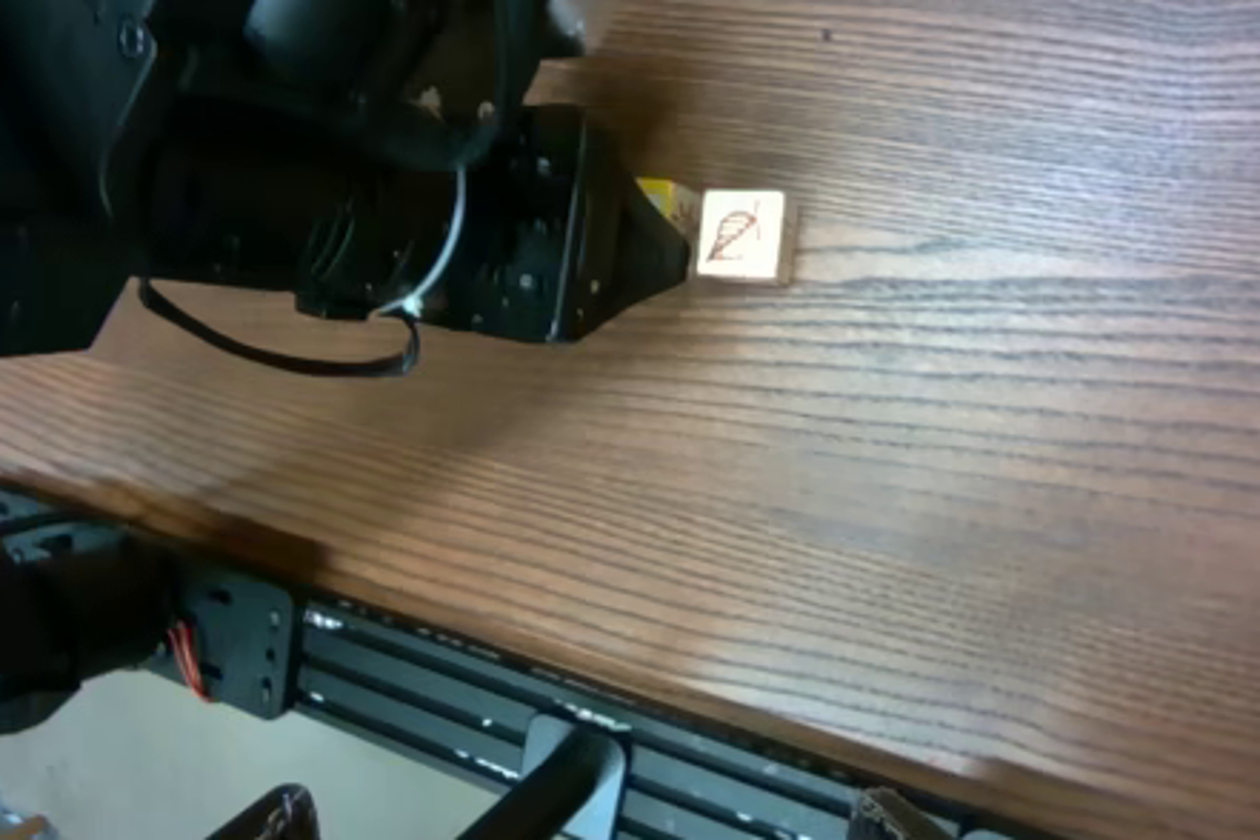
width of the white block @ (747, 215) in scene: 1.3 inches
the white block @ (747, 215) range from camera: 13.1 inches
